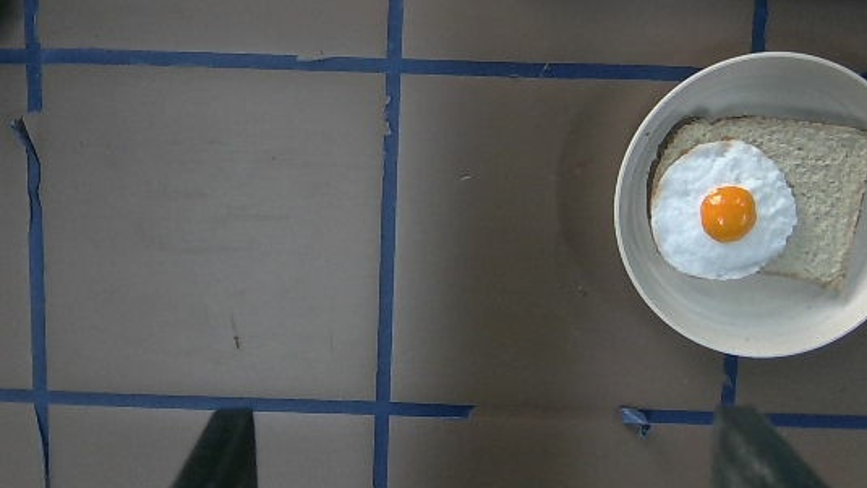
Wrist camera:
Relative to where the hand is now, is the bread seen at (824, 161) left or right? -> right
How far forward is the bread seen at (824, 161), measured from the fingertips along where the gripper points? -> 32.8cm
